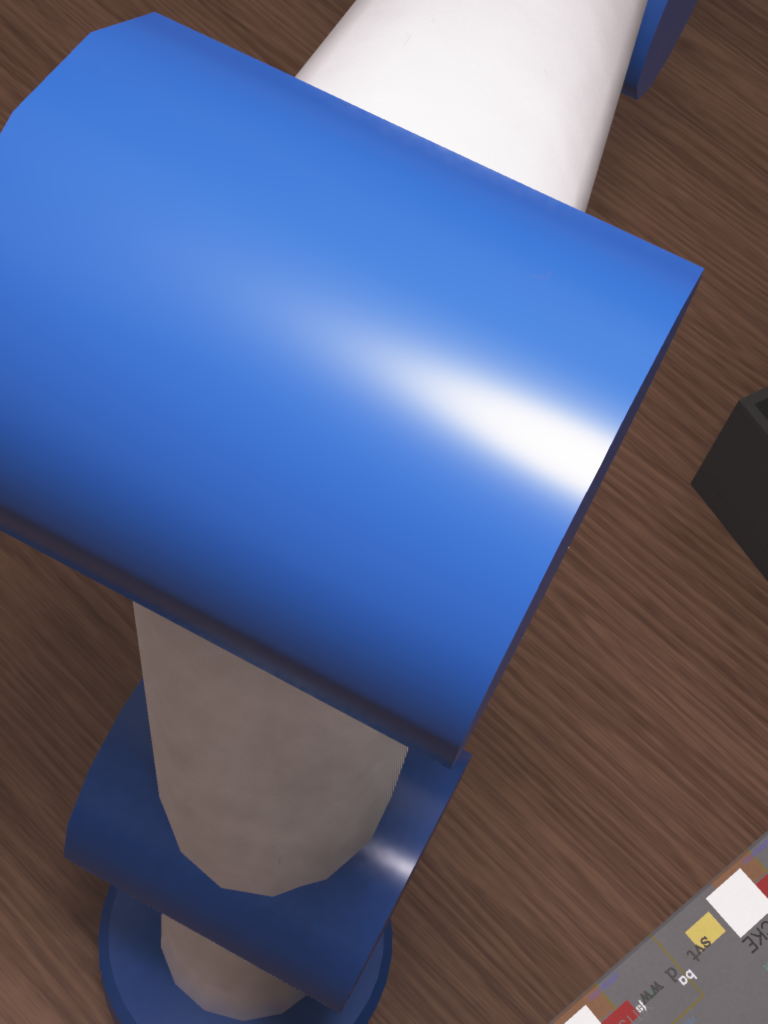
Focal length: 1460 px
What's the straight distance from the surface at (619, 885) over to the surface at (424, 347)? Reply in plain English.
Straight line: 20 in.
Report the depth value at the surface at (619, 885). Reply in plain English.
Looks like 25 in.
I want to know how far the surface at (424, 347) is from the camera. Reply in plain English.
8 in, roughly.
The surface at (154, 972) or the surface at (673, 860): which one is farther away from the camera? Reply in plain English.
That would be the surface at (673, 860).
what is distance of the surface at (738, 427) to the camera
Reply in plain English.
I'd say 28 in.
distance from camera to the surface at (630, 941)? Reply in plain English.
The surface at (630, 941) sits about 25 in away.
